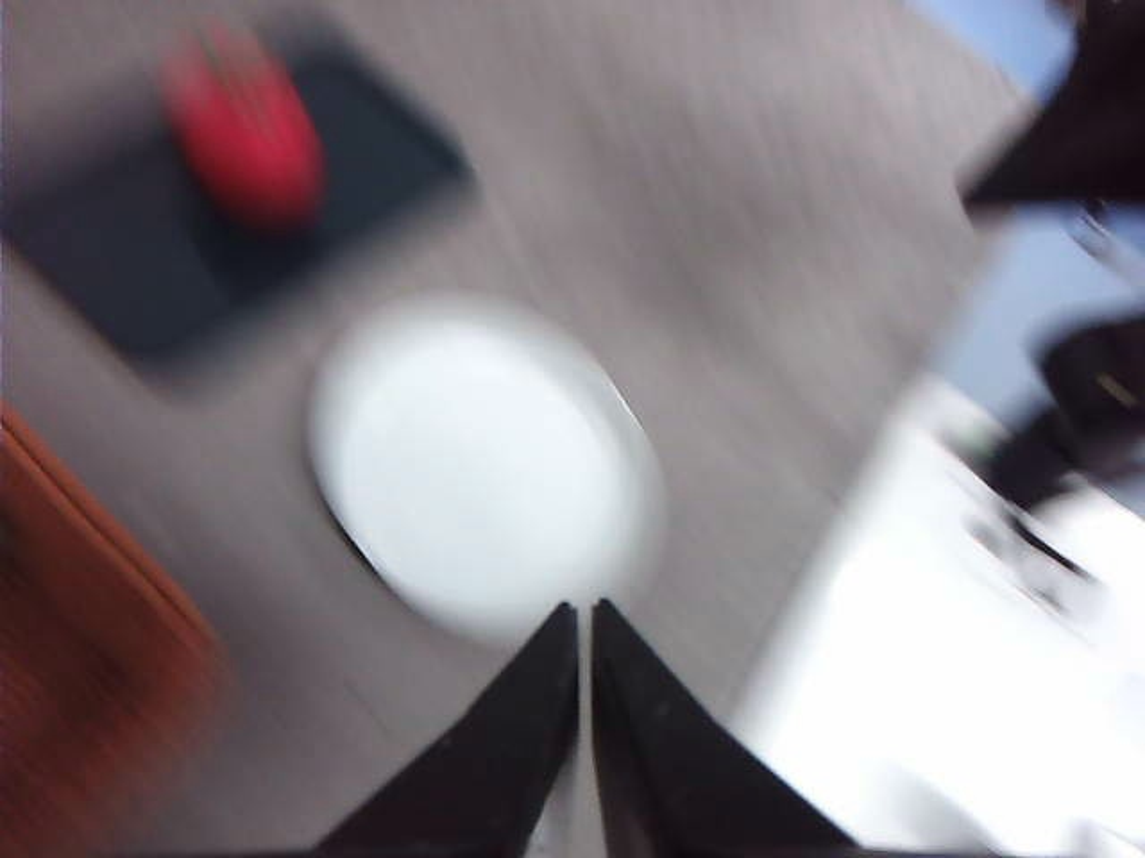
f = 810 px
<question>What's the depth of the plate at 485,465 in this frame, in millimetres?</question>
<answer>Approximately 475 millimetres.</answer>
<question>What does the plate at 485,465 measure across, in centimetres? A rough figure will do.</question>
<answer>Approximately 18 centimetres.</answer>
